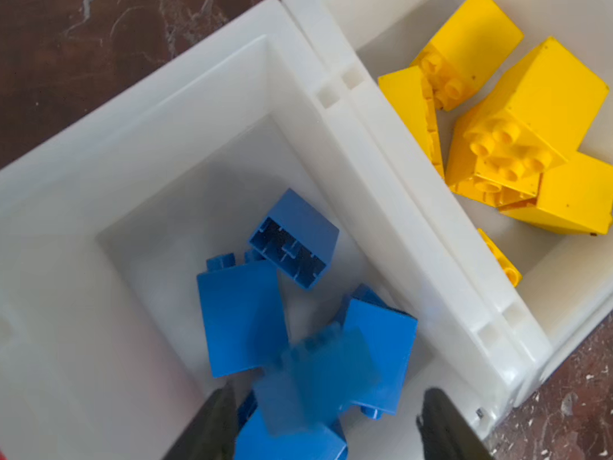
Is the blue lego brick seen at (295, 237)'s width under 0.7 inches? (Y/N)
N
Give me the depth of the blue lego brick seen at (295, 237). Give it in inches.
6.0 inches
